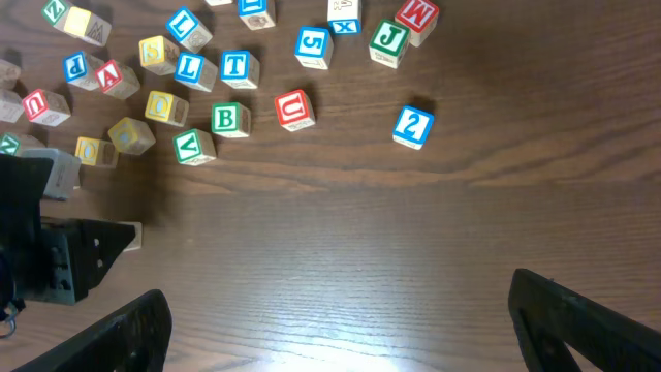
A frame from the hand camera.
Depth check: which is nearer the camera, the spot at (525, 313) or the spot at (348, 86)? The spot at (525, 313) is in front.
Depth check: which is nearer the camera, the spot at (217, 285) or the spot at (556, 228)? The spot at (556, 228) is in front.
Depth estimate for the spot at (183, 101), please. Around 14.7 inches.
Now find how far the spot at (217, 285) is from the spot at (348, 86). Close to 10.2 inches.
